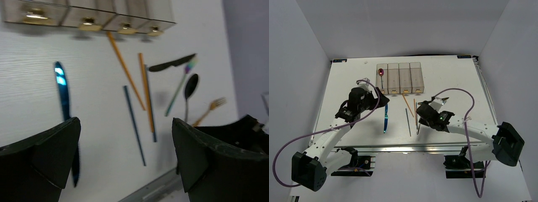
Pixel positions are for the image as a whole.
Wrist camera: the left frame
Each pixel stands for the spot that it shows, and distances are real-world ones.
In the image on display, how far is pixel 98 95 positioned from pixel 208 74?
417mm

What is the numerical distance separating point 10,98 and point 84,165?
0.532ft

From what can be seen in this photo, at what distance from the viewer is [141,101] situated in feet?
1.26

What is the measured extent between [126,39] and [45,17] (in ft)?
0.57

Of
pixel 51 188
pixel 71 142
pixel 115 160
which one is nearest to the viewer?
pixel 51 188

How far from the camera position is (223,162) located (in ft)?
0.21

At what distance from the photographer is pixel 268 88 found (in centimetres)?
63.1

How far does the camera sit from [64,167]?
115 millimetres

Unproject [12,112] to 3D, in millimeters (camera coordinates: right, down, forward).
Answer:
(-174, 15, 239)

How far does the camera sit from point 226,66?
0.64 metres

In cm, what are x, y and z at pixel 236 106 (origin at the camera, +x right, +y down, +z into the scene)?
(46.8, 1.6, 72.5)

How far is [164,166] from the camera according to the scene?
41.8 centimetres

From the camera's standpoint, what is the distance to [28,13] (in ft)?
0.73

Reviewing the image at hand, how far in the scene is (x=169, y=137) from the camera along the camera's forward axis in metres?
0.43

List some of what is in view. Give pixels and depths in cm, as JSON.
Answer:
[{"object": "blue knife", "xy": [63, 94], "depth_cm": 28.0}]

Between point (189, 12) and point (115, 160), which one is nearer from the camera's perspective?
point (115, 160)

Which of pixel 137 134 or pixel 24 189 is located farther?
pixel 137 134

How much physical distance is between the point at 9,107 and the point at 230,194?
0.28 m
